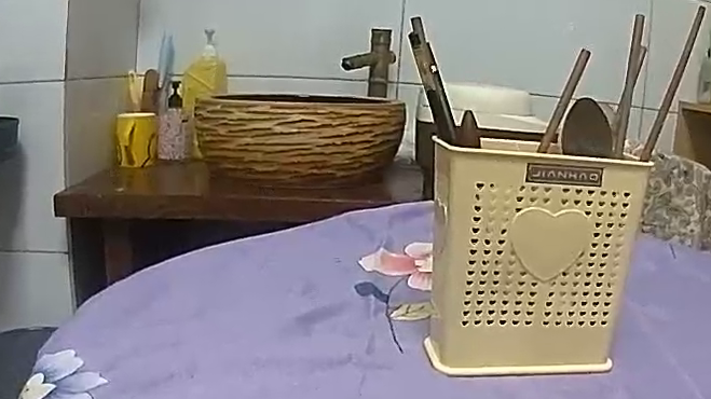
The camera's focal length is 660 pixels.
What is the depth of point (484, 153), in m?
0.401
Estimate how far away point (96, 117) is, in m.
1.116
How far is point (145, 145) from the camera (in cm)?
121.8
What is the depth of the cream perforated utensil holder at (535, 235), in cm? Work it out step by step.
True size ≈ 13.6 cm
Edge pixels: (433, 256), (626, 275)
Size in pixels = √((626 - 433)² + (275 - 256)²) = 194 px
Distance from the camera = focal length × true size / size in pixels = 660 × 13.6 / 194 = 46.3 cm
